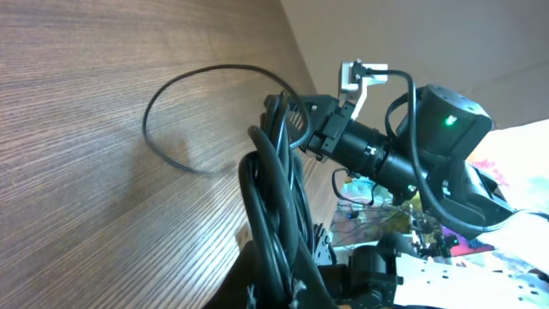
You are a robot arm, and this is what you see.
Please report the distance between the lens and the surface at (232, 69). 50.5 cm
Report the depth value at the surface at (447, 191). 30.1 cm
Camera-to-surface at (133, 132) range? 29.9 cm
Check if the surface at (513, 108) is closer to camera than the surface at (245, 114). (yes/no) No
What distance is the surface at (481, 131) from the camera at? 27.1 cm
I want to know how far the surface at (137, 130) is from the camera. 30.4 cm
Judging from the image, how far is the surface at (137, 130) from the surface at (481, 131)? 35.2 cm
